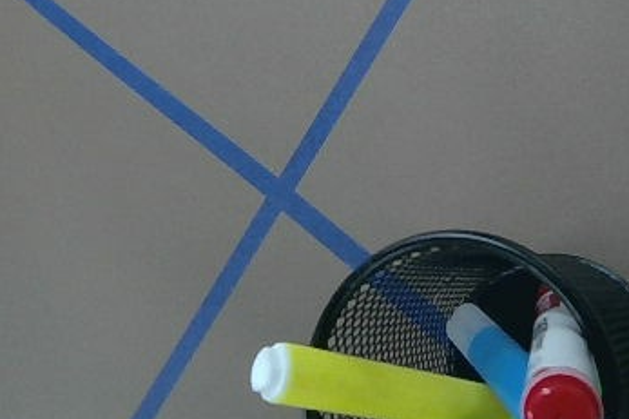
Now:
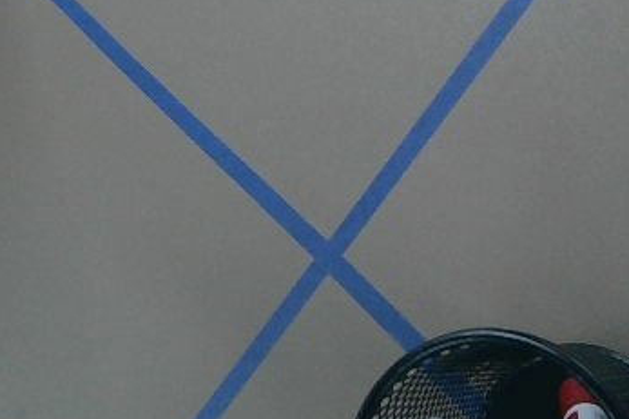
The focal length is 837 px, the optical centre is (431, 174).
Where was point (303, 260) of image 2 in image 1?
[256, 199]
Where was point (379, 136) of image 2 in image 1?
[322, 67]
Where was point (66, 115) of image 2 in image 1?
[6, 80]
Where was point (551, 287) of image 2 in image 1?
[505, 199]
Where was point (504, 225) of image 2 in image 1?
[454, 142]
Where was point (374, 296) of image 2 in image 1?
[329, 228]
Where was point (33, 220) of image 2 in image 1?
out of view
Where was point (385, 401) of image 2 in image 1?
[336, 319]
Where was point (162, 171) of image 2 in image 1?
[107, 126]
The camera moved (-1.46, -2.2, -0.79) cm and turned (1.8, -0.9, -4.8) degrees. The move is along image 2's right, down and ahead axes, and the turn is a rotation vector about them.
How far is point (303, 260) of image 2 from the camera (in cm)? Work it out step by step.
Match in image 1: (256, 199)
Lens distortion: small
With the camera's turn undone = (256, 199) rotated by (-1.8, 0.9, 4.8) degrees = (267, 211)
Shift in y = 211 - 260 = -49 px
Pixels from centre = 211 - 174 = 37 px
Depth = (focal length * move down - pixels from centre * move ahead) / shift = (837 * (-2.2) - 37 * (-0.79)) / (-49) = (-1841.4 - (-29.23)) / (-49) = -1812.17 / (-49) = 37.0 cm
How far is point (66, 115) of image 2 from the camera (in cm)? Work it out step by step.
Match in image 1: (6, 80)
Lens distortion: small
With the camera's turn undone = (6, 80) rotated by (-1.8, 0.9, 4.8) degrees = (32, 73)
Shift in y = 73 - 115 = -42 px
Pixels from centre = 73 - 174 = -101 px
Depth = (focal length * move down - pixels from centre * move ahead) / shift = (837 * (-2.2) - (-101) * (-0.79)) / (-42) = (-1841.4 - 79.79) / (-42) = -1921.19 / (-42) = 45.7 cm
